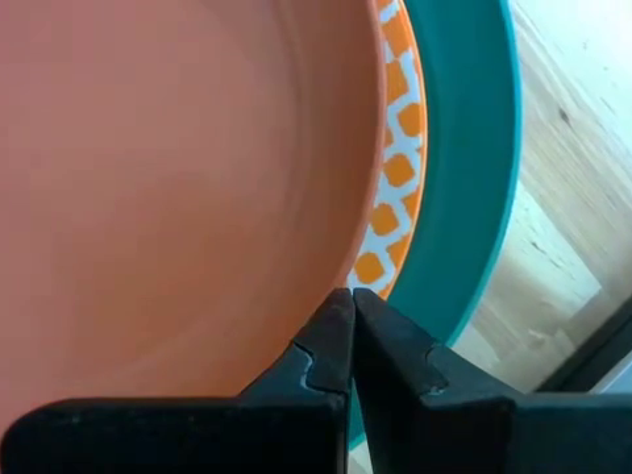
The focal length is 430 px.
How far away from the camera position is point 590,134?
0.591ft

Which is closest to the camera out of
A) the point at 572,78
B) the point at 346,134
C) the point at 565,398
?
the point at 565,398

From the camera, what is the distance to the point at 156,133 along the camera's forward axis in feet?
0.459

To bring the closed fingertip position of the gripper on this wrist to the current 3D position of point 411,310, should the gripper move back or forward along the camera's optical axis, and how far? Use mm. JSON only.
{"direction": "forward", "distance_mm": 35}

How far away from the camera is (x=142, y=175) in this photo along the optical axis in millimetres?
141

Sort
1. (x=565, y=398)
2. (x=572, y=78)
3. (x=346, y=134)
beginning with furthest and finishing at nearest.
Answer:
(x=572, y=78) > (x=346, y=134) > (x=565, y=398)

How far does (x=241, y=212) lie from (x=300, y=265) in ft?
0.089

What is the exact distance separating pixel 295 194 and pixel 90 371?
0.290 ft

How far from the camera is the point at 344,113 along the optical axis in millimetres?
128

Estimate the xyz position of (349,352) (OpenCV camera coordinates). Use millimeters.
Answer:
(6, 19, 72)

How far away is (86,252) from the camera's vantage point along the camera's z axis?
0.141 metres

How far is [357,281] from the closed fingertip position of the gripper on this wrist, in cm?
2.5

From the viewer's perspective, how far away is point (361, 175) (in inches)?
4.96

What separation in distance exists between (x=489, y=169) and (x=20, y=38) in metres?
0.153

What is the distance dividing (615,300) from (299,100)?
16.5 centimetres

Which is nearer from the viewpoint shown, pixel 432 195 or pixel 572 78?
pixel 432 195

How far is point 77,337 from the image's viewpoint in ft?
0.462

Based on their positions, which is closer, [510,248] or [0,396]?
[0,396]

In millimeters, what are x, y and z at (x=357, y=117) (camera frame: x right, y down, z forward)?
(12, -35, 126)

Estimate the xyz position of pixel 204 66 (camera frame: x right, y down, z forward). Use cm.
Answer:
(-3.6, -5.5, 13.8)

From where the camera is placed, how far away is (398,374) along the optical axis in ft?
0.218

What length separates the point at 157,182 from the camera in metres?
0.141

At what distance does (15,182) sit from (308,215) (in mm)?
94

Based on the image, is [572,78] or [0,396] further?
[572,78]

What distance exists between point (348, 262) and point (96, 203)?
0.276ft

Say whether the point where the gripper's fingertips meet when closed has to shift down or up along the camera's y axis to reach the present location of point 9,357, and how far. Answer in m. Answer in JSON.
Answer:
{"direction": "down", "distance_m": 0.021}

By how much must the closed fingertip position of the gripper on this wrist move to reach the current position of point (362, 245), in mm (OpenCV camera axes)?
(2, -15, 24)
